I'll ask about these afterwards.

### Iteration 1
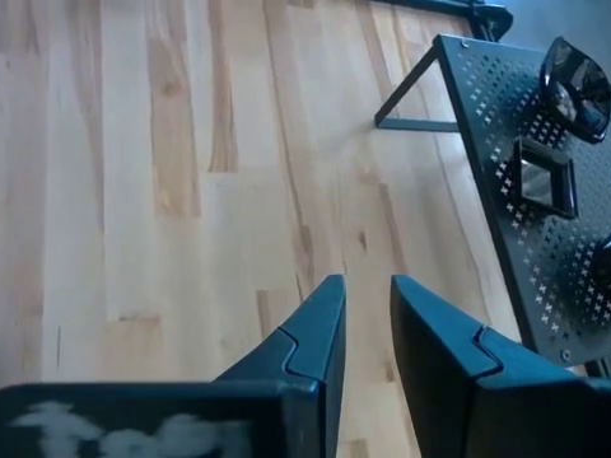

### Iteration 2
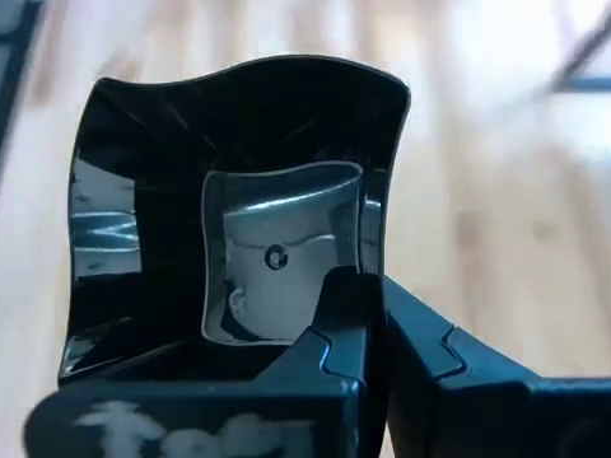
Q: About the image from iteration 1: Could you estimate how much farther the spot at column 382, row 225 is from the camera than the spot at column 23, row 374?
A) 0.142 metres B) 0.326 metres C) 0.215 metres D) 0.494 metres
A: A) 0.142 metres

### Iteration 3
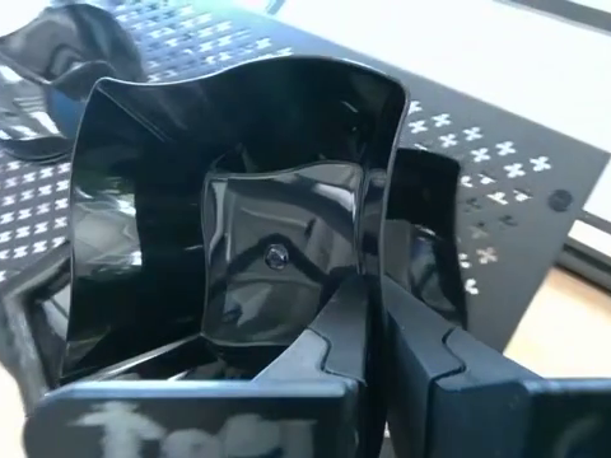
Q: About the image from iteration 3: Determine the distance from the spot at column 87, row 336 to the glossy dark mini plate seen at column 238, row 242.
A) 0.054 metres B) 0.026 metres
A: A) 0.054 metres
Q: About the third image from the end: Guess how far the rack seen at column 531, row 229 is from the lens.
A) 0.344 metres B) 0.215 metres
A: A) 0.344 metres
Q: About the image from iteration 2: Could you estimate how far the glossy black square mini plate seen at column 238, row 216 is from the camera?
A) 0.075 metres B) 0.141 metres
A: B) 0.141 metres
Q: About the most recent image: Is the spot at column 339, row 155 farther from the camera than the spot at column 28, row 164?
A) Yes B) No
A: B) No
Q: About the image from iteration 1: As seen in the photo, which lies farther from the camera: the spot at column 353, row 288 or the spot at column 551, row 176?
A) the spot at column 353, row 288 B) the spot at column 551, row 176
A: A) the spot at column 353, row 288
